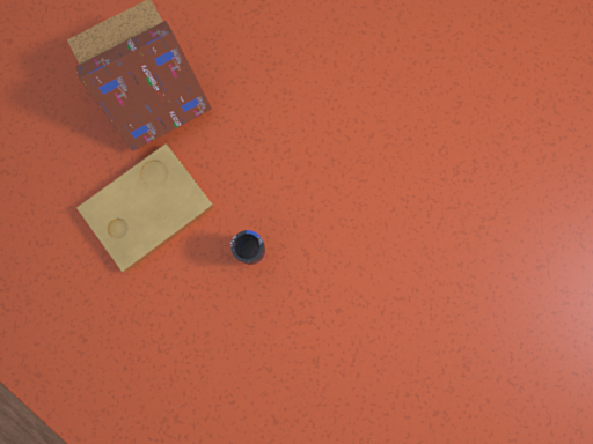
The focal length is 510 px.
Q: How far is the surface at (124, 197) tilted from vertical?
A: 90 deg.
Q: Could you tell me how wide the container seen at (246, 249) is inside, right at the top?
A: 3 centimeters.
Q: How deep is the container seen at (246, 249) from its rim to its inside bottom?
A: 5 centimeters.
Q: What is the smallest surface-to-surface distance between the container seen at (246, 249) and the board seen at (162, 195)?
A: 5 centimeters.
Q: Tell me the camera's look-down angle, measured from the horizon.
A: 81 deg.
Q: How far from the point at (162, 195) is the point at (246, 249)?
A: 12 centimeters.
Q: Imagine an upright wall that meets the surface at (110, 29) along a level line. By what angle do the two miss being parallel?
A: 90 deg.
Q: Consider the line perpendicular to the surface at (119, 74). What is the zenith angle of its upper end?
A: 58 deg.
